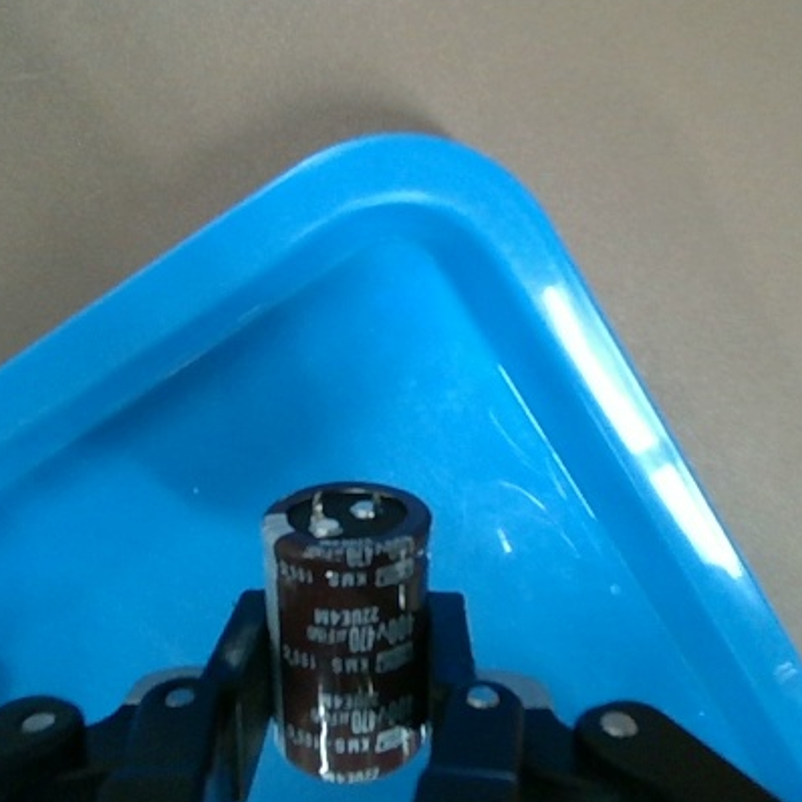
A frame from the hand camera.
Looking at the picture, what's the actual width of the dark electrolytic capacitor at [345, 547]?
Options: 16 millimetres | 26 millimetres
26 millimetres

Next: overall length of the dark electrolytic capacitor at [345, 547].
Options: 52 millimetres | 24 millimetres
52 millimetres

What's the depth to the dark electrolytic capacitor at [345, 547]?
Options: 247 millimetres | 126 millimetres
126 millimetres

